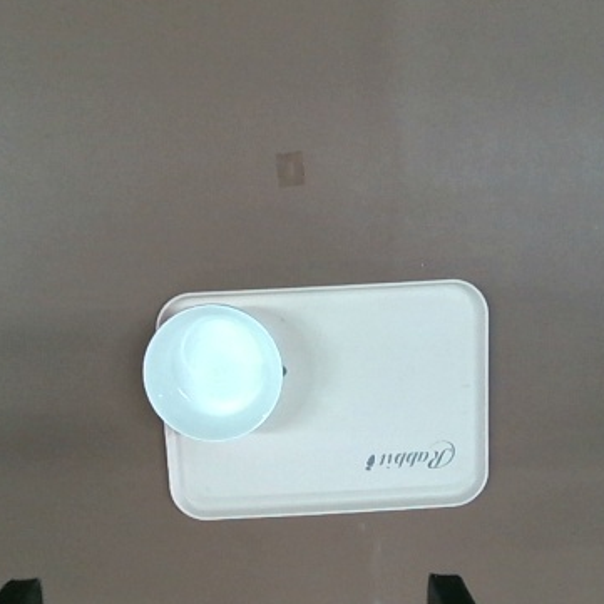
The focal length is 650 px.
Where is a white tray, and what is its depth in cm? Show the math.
Pixel: (377, 427)
Edges: (321, 288), (332, 512)
Size in pixels = √((332 - 321)² + (512 - 288)²) = 224 px
Actual size ≈ 21.8 cm
Distance from the camera = focal length × actual size / size in pixels = 650 × 21.8 / 224 = 63.3 cm
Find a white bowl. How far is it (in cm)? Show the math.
Pixel: (213, 362)
Edges: (144, 373), (281, 373)
Size in pixels = 281 - 144 = 137 px
Actual size ≈ 11.9 cm
Distance from the camera = focal length × actual size / size in pixels = 650 × 11.9 / 137 = 56.5 cm
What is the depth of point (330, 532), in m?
0.639
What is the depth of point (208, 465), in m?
0.625
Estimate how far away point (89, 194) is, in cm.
58.3
